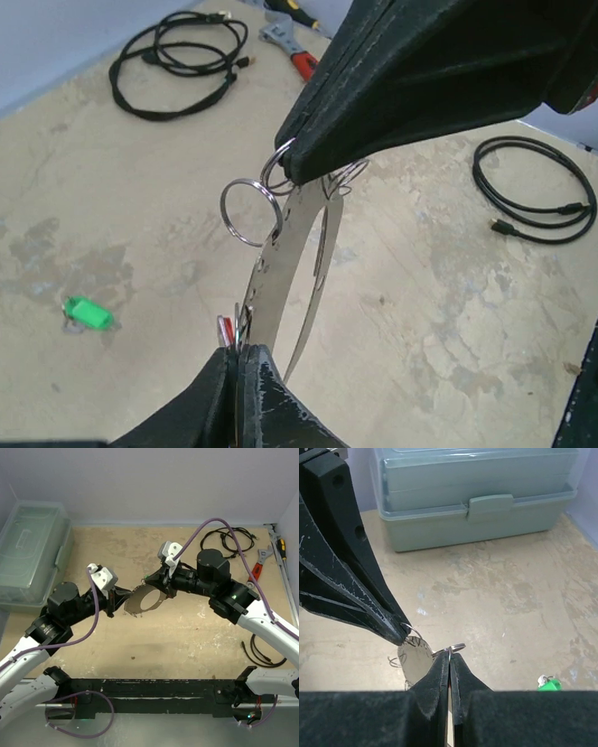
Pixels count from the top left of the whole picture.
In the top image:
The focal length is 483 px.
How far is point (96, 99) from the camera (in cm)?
63.5
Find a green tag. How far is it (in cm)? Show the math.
Location: (89, 313)
Opposite edges: (64, 301), (110, 324)
Size in pixels = sqrt((110 - 64)**2 + (324 - 301)**2) = 51 px
Actual size ~ 5.0 cm
Depth = focal length * actual size / size in pixels = 483 * 5.0 / 51 = 47.4 cm
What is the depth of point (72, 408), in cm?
40.3
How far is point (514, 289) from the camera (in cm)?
49.8
